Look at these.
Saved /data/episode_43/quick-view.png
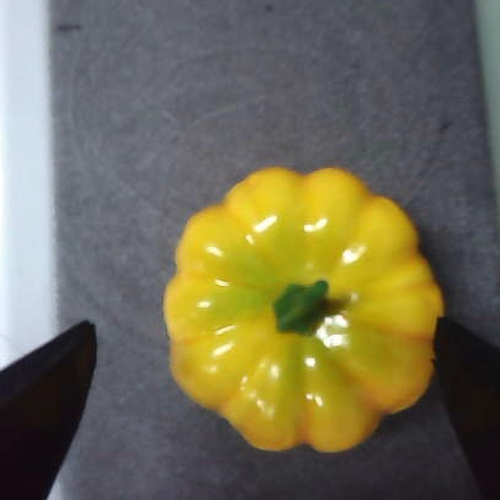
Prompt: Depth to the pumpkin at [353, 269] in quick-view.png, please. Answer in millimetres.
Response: 144 mm

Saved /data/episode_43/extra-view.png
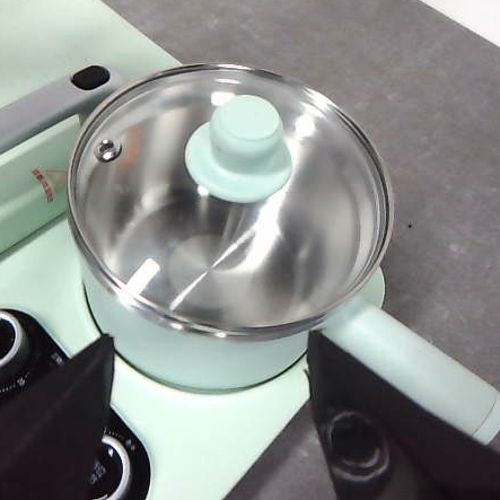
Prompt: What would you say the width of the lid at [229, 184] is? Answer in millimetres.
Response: 153 mm

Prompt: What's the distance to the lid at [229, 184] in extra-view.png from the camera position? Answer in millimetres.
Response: 221 mm

